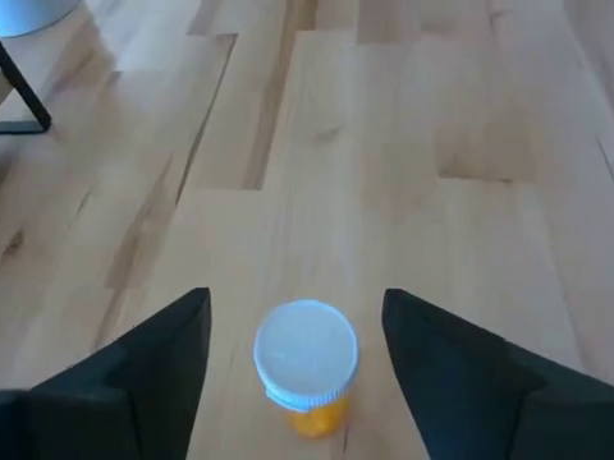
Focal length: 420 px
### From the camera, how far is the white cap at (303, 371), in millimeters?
Estimated at 103 millimeters.

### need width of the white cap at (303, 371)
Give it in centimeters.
Looks like 2.6 centimeters.

